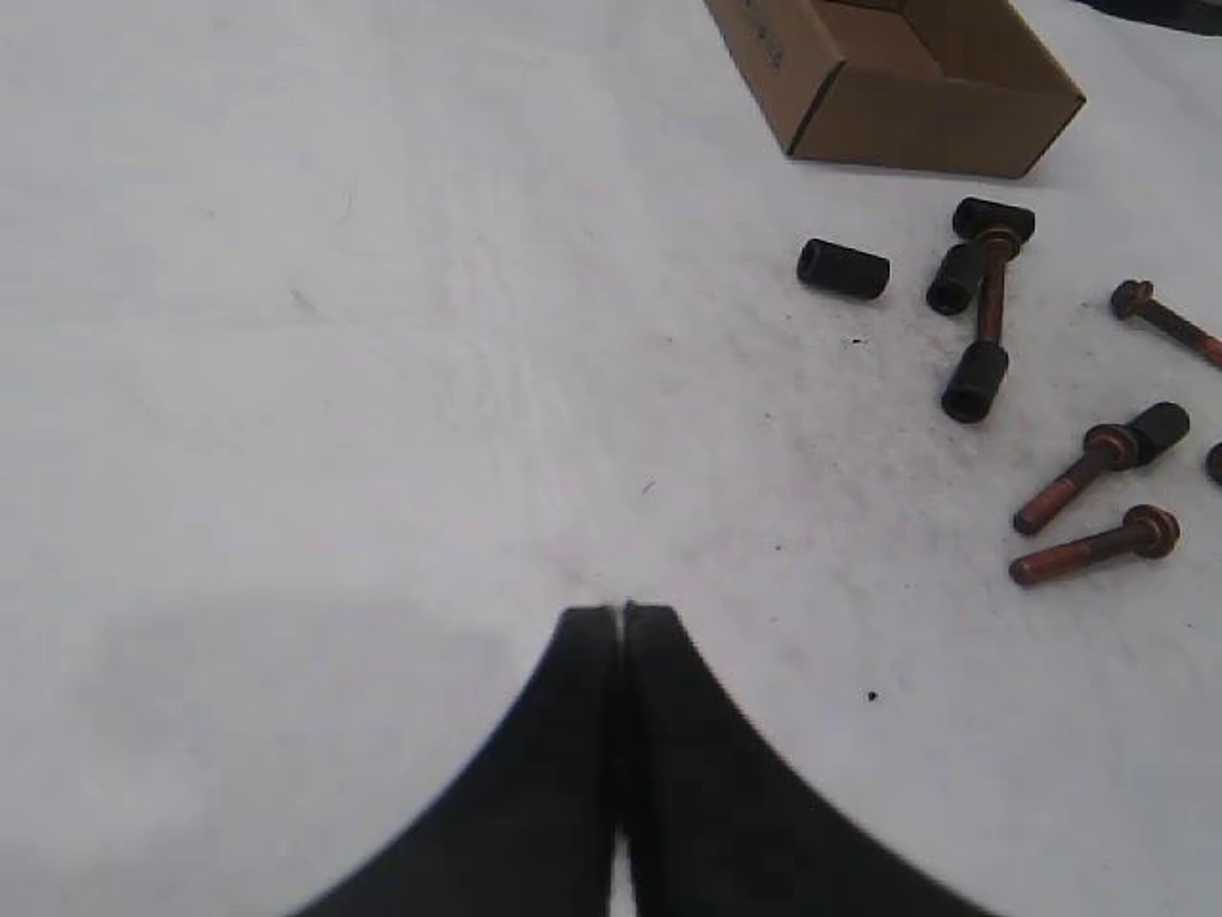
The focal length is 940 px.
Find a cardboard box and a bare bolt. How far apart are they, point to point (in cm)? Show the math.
Cardboard box: pixel (909, 85), depth ≈ 42.1 cm
Bare bolt: pixel (1148, 533), depth ≈ 33.6 cm
Gap in the image plane ≈ 19.7 cm
Depth gap = 42.1 - 33.6 = 8.5 cm
Straight-line distance = √(gap in the image plane² + depth gap²) = √(19.7² + 8.5²) = 21.5 cm
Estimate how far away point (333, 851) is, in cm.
21.1
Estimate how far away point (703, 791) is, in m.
0.076
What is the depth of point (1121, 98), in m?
0.595
